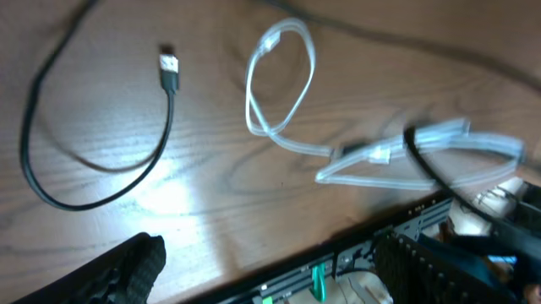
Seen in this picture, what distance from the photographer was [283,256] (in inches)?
16.14

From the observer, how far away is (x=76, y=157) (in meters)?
0.232

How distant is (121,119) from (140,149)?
33 mm

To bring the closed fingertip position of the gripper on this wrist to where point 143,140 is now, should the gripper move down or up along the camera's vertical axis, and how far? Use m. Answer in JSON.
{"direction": "up", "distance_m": 0.045}

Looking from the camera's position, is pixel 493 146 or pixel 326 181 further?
pixel 493 146

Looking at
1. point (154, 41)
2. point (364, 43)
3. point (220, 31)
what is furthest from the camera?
point (364, 43)

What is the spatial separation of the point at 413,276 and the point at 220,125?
22.9 centimetres

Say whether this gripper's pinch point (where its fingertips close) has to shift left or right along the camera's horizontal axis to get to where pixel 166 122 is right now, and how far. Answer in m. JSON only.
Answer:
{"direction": "left", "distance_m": 0.098}

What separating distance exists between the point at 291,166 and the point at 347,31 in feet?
0.556

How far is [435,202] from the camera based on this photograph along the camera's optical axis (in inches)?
20.98

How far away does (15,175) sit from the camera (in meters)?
0.217

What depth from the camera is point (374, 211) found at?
18.58 inches

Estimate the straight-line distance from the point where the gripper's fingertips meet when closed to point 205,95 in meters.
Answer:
0.198

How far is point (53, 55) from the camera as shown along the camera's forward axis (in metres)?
0.198

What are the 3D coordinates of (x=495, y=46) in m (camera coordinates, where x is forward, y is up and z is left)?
(0.444, 0.174, -0.364)

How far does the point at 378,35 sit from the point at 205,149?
0.793ft

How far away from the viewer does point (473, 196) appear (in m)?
0.642

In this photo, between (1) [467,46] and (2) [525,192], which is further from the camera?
(2) [525,192]

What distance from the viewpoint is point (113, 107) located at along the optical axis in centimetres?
23.0

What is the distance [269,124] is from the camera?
1.004ft

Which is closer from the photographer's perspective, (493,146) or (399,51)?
(399,51)

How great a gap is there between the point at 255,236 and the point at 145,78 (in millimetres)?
235

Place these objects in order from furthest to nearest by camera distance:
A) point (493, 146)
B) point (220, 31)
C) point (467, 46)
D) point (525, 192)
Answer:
point (525, 192)
point (493, 146)
point (467, 46)
point (220, 31)

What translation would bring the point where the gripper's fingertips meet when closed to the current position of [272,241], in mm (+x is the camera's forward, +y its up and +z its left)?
(290, -91, -1)

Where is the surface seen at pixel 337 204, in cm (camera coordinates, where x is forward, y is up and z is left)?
(41.9, -8.0, -9.9)

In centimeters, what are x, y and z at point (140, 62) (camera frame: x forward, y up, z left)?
(22.6, 7.4, 10.9)

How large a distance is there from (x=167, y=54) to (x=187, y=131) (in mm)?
72
